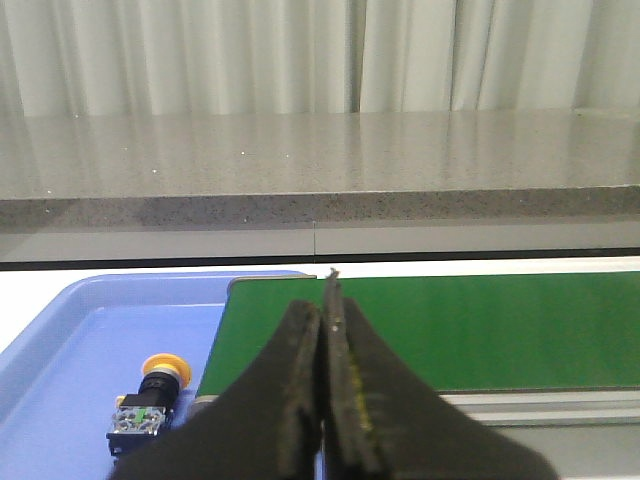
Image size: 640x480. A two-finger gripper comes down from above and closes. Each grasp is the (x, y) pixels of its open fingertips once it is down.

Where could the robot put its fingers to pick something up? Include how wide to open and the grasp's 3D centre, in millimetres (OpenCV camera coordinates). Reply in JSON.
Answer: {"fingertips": [[109, 416], [189, 415]], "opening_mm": 60, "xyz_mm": [-127, 147, 367]}

